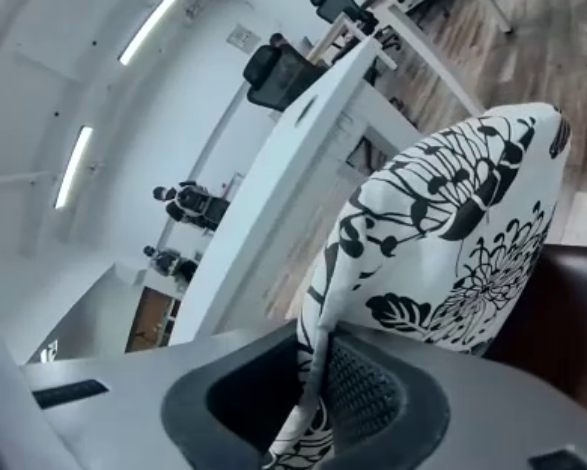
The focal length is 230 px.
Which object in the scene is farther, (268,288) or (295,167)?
(268,288)

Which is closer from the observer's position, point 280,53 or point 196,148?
point 280,53

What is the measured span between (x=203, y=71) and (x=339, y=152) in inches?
183.33

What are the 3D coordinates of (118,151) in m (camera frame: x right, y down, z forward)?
(-3.362, -1.488, 3.619)

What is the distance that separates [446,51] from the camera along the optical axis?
116.5 centimetres

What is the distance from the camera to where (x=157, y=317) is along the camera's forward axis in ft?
15.57

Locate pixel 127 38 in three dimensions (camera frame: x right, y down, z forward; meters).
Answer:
(-2.477, -2.708, 2.196)

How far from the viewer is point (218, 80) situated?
11.931 feet

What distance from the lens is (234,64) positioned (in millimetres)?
3573

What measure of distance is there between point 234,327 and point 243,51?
4.86 m

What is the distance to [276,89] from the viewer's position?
1.46 m

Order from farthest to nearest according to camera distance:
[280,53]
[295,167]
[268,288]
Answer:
1. [280,53]
2. [268,288]
3. [295,167]

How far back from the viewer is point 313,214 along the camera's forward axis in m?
0.33

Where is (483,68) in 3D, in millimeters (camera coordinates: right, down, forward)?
(1066, -917, 830)

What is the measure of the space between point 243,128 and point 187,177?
142.3 cm

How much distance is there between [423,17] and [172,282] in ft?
19.67

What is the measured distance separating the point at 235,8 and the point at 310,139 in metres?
5.20

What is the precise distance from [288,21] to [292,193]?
4.80m

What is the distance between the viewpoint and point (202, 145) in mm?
4005

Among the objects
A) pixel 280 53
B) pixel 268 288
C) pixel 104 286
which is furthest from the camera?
pixel 104 286

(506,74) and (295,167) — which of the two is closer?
(295,167)

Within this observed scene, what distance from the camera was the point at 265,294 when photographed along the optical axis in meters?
0.36

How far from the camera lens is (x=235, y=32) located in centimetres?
333.1
